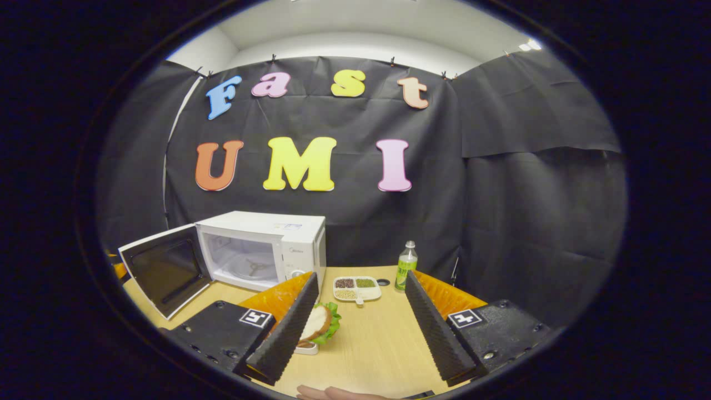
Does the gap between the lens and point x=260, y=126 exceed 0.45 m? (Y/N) Y
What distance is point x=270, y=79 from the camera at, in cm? Around 71.2 cm.
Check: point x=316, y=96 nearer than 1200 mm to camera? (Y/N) Y
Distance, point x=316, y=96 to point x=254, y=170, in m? roughly 0.552 m
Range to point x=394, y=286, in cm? Somewhere near 55.6 cm.
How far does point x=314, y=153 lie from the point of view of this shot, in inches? It's 31.7 in away.
